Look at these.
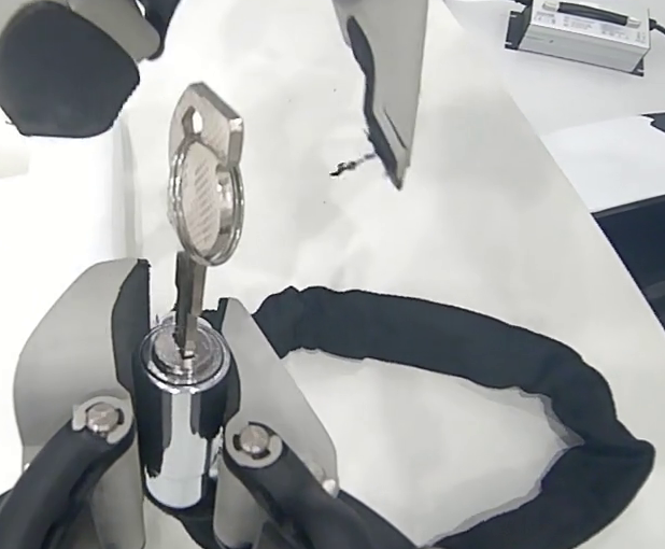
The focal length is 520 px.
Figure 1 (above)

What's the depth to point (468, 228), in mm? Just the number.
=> 319
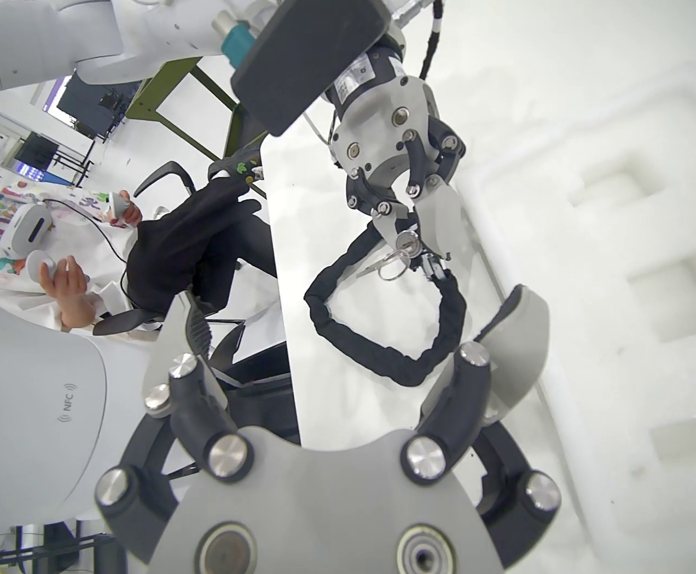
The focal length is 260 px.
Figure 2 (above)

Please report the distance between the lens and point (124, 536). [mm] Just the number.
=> 52
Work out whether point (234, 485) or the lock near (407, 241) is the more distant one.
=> lock near (407, 241)
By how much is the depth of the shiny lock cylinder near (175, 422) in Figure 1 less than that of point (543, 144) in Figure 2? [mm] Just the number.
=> 127
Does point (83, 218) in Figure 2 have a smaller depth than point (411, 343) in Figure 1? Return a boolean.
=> False
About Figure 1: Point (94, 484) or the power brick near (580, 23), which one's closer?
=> point (94, 484)
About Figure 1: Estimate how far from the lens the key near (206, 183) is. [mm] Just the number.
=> 84
